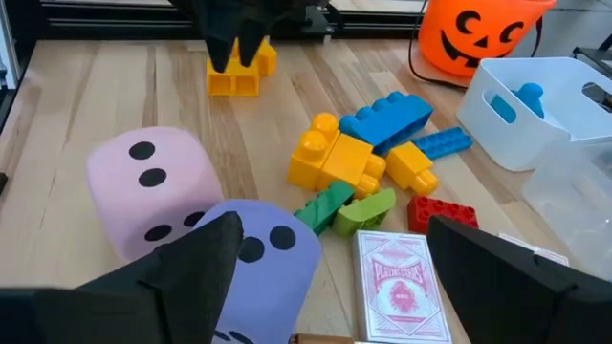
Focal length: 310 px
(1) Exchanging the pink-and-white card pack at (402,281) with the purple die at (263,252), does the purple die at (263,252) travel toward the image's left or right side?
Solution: right
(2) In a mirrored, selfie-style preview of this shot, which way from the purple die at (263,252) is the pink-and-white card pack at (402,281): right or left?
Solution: left
